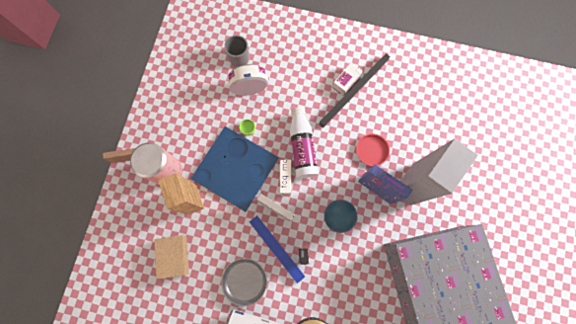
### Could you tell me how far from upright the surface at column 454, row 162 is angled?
90°

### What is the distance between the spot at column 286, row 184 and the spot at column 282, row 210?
6.7 cm

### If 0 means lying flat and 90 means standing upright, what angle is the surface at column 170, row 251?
0°

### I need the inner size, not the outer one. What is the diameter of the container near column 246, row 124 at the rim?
3.2 cm

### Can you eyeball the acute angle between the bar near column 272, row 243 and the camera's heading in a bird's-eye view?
41°

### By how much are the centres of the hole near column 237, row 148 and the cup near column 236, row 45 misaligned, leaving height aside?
21.7 cm

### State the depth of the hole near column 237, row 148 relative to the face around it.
0.4 cm

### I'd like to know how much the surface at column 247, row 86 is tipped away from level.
90°

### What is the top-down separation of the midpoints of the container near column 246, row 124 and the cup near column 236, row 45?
17.2 cm

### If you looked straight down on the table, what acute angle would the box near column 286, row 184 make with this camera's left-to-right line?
89°

